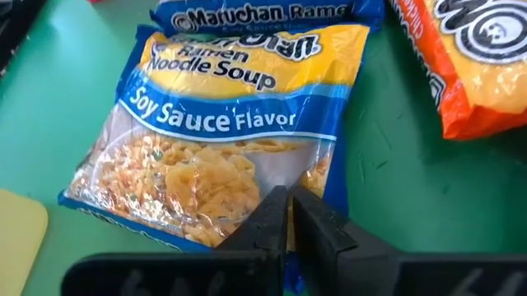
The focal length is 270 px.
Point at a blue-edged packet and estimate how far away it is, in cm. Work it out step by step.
Location: (224, 17)
Edge pixels: (151, 17), (383, 17)
Apparent size = 383 - 151 = 232 px
Physical size ≈ 13.0 cm
Distance from the camera = focal length × physical size / apparent size = 270 × 13.0 / 232 = 15.1 cm
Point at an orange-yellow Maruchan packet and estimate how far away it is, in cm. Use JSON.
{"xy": [467, 34], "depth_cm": 9.0}
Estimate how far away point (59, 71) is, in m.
0.242
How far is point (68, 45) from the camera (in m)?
0.257
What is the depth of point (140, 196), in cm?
10.9
